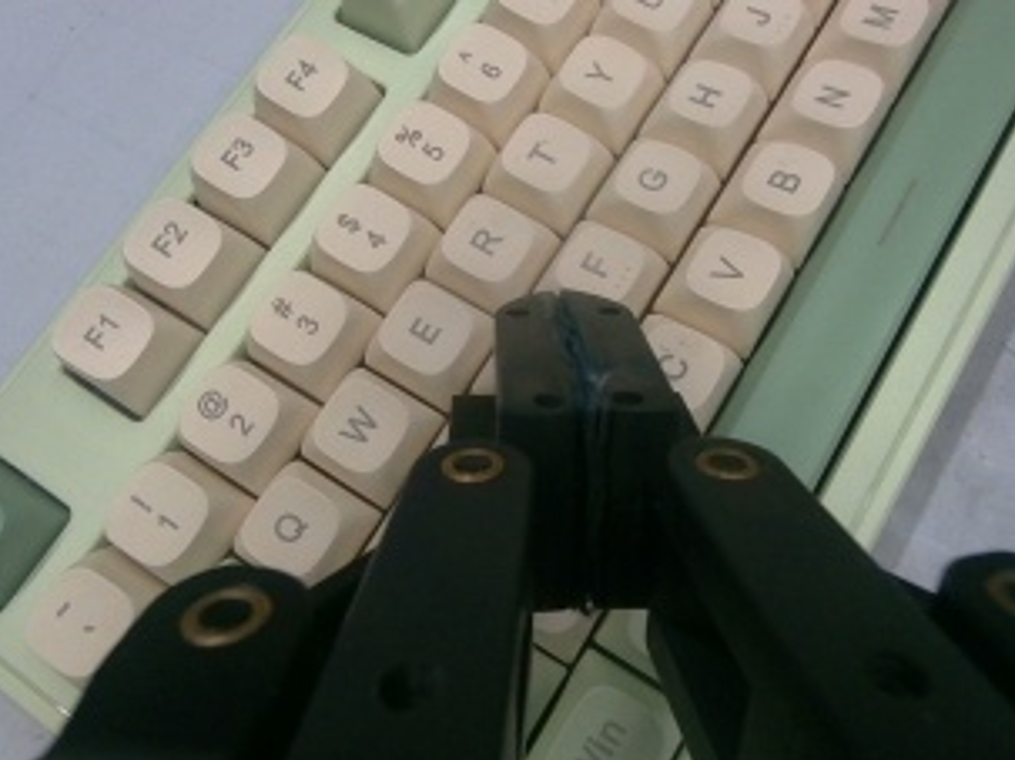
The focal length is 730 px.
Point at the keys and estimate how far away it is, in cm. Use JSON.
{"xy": [427, 336], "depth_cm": 11.9}
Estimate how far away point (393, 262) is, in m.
0.12
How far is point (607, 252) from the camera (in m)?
0.12
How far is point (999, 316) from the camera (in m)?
0.14
